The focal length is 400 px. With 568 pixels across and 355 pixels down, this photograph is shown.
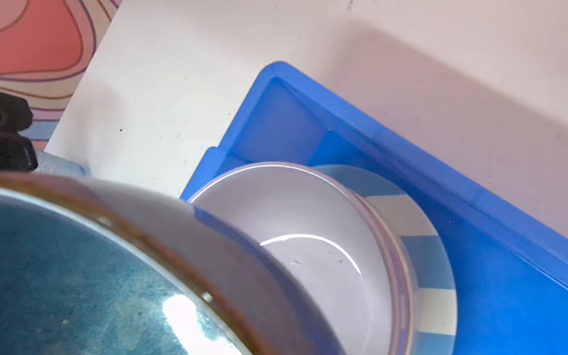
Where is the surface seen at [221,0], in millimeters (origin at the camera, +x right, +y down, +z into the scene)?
(-64, -183, 498)

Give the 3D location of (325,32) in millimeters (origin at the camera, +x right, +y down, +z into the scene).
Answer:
(44, -132, 414)

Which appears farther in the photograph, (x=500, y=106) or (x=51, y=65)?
(x=51, y=65)

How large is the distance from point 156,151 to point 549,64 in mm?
409

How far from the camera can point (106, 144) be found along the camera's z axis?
548mm

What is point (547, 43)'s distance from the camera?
29.9 cm

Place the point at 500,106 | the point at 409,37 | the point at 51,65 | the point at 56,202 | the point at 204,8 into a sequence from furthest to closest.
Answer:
the point at 51,65 → the point at 204,8 → the point at 409,37 → the point at 500,106 → the point at 56,202

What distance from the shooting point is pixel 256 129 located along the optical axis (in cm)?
32.2

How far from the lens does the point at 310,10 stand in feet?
1.41

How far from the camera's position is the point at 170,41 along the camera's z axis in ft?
1.73

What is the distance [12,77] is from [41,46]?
0.05 metres

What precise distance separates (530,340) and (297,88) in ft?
0.78

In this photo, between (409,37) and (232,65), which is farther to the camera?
(232,65)

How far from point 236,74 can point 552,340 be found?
1.250 ft

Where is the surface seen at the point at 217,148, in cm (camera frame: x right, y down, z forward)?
(-4.7, -1.8, 32.3)

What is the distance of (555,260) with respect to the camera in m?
0.19

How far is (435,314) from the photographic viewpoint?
0.840 ft

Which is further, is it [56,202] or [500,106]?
[500,106]

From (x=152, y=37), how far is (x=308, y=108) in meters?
0.28

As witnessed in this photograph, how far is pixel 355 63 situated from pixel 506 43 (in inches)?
5.34

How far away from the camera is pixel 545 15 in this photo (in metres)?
0.30

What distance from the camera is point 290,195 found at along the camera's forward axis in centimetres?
24.1

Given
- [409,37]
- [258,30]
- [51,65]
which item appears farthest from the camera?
[51,65]
